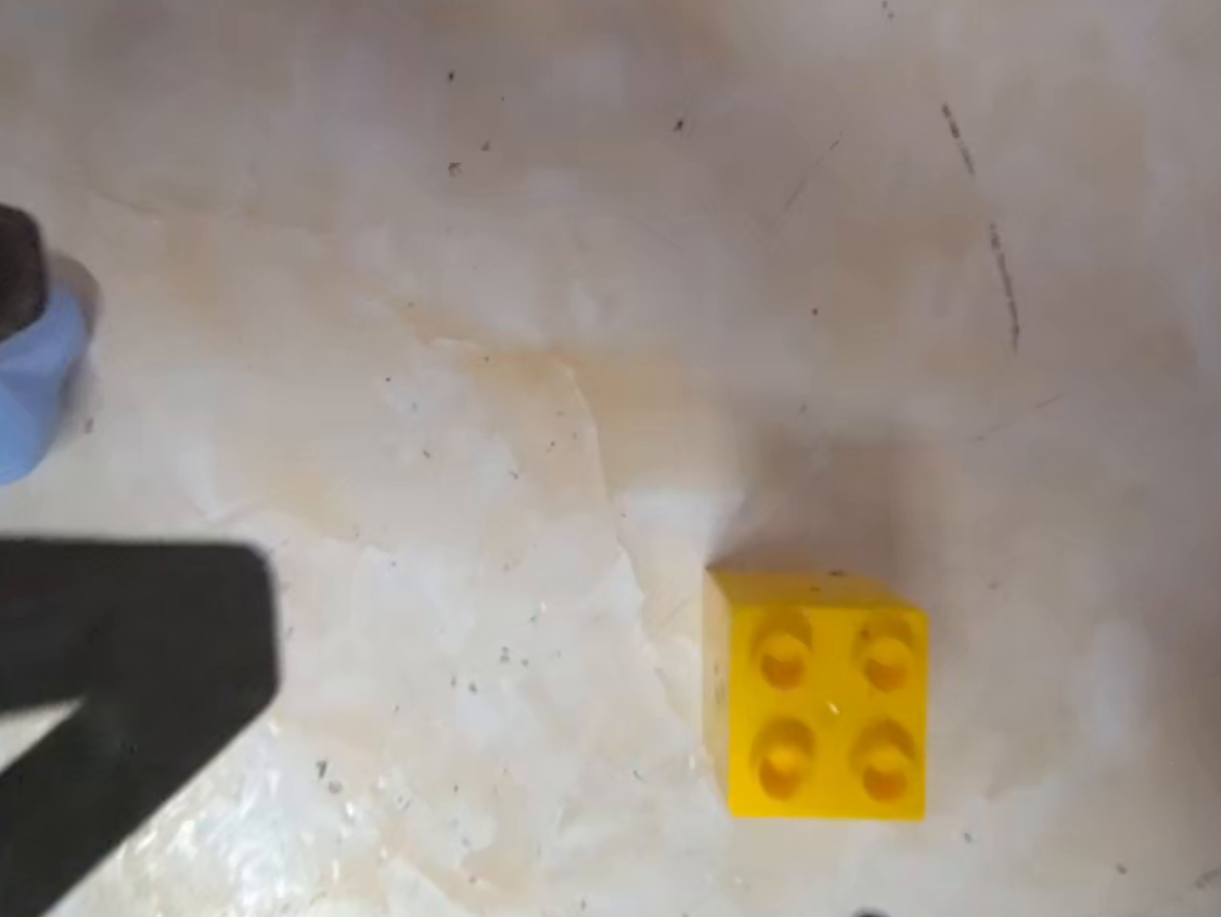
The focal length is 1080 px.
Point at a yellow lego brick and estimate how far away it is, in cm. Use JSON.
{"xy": [811, 638], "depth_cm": 17.3}
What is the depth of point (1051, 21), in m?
0.211
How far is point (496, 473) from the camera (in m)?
0.212
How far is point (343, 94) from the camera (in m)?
0.214
